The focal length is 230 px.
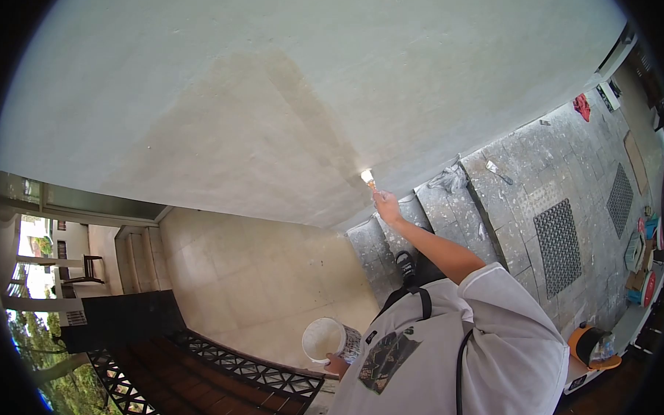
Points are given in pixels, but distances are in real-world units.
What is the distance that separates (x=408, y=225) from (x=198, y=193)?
1.552ft

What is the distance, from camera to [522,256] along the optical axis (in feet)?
3.132

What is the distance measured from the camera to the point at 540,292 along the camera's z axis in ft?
2.840

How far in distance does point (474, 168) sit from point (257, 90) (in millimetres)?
1244

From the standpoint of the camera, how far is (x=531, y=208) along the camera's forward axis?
3.108 ft

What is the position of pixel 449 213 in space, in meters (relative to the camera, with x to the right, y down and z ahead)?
(0.718, 0.038, 1.244)

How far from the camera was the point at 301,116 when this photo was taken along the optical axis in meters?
0.337

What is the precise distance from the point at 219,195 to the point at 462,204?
1289 mm

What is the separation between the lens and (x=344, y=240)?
1.909 m

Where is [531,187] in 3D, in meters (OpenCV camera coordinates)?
(1.215, -0.126, 0.968)

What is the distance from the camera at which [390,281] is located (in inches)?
64.33

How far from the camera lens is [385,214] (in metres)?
0.565

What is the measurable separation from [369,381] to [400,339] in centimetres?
10.4

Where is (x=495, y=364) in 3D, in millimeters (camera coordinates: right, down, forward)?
(160, 155, 137)

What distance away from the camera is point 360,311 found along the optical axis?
1877mm

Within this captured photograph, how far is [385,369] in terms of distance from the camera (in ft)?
0.881

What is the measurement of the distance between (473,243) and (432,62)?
3.956 feet
